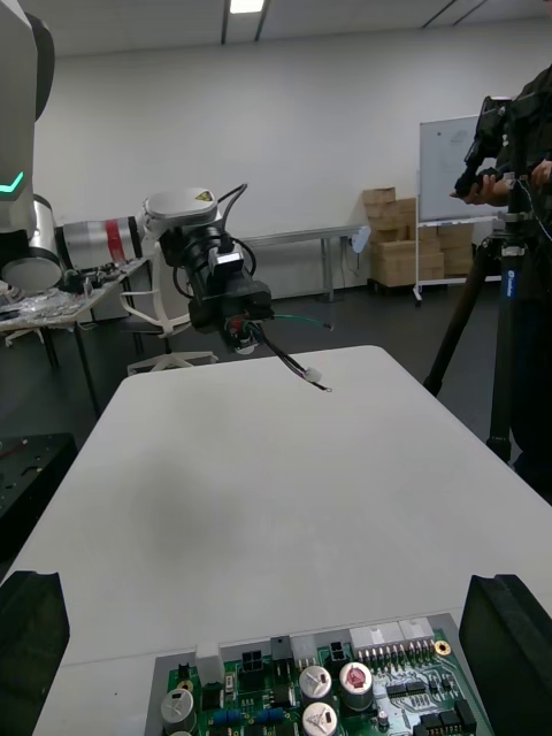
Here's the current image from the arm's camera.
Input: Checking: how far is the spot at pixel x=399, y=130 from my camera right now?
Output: 477.9 cm
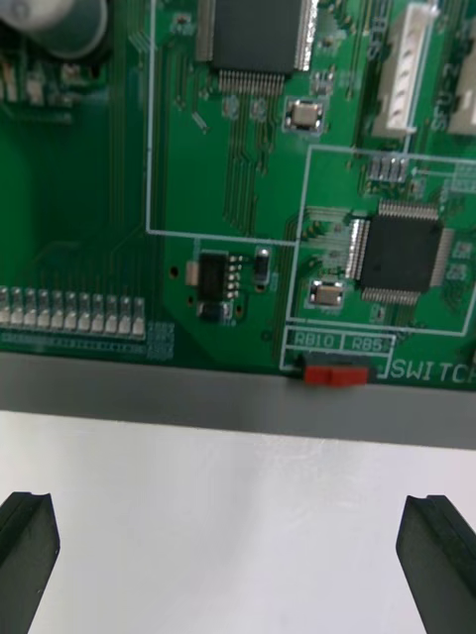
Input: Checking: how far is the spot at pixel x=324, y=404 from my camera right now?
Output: 6.1 cm
